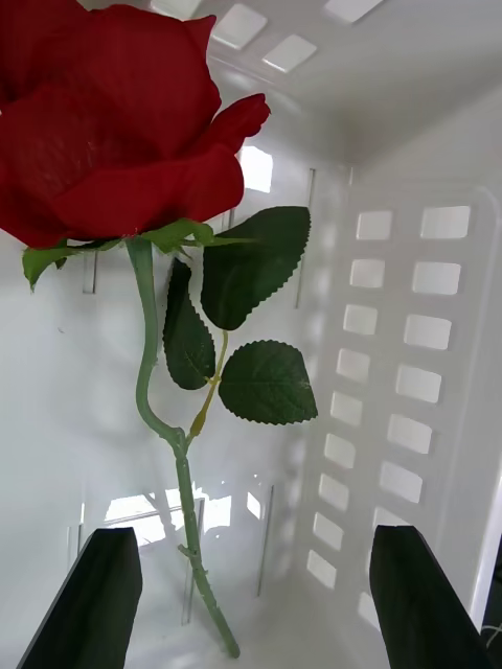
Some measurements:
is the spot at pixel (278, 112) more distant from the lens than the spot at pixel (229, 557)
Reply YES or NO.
NO
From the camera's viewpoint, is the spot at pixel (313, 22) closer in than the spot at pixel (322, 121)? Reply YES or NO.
YES
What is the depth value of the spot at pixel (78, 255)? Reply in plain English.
Roughly 16.3 centimetres.
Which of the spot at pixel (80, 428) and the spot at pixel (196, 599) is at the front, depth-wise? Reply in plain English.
Closer: the spot at pixel (80, 428)
